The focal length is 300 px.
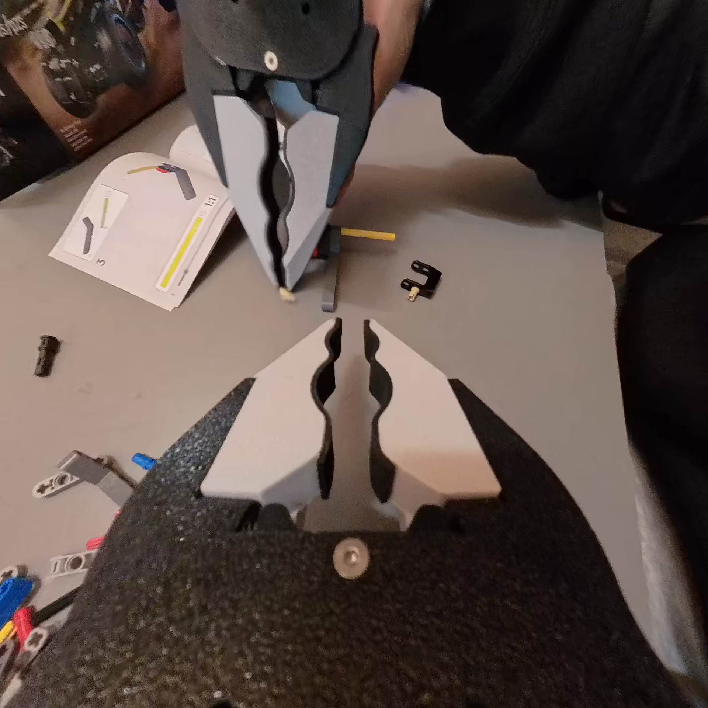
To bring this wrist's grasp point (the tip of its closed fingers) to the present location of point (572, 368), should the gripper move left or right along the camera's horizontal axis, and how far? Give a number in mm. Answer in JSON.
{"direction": "right", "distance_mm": 147}

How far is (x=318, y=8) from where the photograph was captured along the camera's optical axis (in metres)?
0.119

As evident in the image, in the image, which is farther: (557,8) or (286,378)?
(557,8)

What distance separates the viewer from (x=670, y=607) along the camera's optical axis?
0.659 ft

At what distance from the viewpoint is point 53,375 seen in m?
0.170

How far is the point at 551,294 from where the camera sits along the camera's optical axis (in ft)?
0.746

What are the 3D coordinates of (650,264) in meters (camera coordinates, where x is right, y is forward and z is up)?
(0.257, 0.257, 0.078)

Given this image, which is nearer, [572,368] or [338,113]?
[338,113]

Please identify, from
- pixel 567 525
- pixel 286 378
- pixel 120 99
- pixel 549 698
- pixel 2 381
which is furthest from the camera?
pixel 120 99

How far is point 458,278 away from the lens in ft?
0.748

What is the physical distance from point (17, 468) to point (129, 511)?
15.2cm

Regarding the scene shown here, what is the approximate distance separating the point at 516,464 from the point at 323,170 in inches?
6.21

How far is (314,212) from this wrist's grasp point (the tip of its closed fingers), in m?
0.070

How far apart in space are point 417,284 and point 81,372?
0.216m

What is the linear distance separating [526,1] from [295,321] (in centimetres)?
20.3

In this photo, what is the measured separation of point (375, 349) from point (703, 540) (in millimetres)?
229

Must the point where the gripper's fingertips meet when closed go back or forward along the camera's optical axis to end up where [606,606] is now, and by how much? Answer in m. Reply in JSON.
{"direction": "back", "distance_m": 0.105}

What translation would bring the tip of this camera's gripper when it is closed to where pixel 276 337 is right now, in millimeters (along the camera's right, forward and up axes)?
(-50, 40, -4)

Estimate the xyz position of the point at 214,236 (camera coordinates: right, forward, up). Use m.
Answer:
(-0.097, 0.206, 0.082)

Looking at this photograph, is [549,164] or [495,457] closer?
[495,457]

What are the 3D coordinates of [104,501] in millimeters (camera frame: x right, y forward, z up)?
(-121, 144, -71)

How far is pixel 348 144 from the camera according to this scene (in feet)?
0.482

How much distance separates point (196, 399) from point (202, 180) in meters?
0.166

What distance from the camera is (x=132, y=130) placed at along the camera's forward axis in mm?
282

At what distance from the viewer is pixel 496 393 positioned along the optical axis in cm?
18.6

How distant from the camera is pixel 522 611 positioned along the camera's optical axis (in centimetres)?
4.4

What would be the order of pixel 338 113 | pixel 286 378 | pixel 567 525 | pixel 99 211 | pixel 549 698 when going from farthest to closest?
pixel 99 211
pixel 338 113
pixel 286 378
pixel 567 525
pixel 549 698
